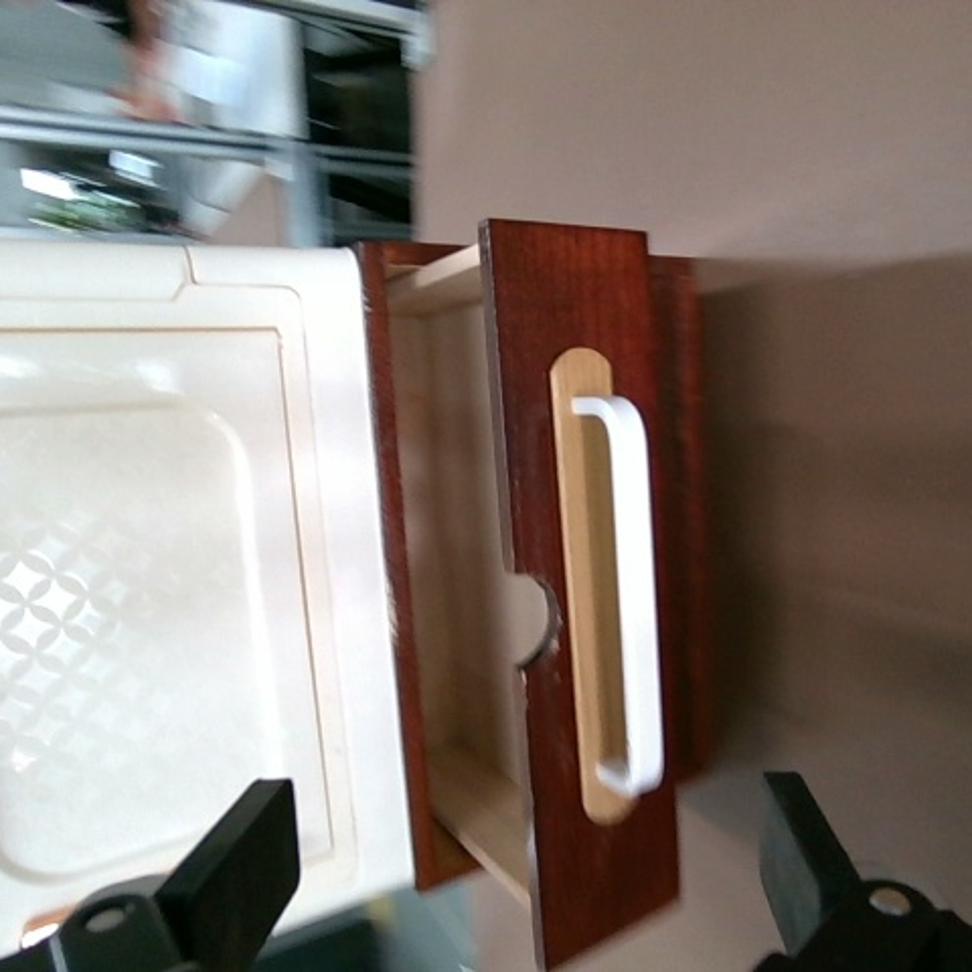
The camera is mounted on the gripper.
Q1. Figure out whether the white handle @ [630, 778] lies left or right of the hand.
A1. right

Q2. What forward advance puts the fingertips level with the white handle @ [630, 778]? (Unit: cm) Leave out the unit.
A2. 15.8

